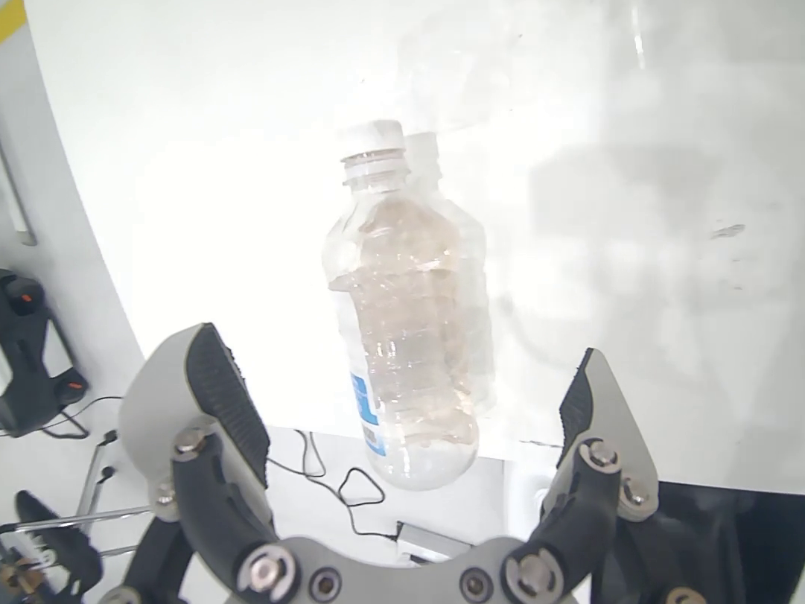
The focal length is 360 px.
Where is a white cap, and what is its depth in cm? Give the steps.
Position in the image: (374, 135)
Edges: (340, 142), (402, 133)
Size in pixels = √((402 - 340)² + (142 - 133)²) = 63 px
Real size ≈ 2.7 cm
Depth = focal length × real size / size in pixels = 360 × 2.7 / 63 = 15.4 cm
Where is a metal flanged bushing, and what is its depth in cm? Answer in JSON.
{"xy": [535, 578], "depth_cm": 5.8}
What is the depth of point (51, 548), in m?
1.286
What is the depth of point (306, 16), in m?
0.171
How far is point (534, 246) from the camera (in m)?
0.182
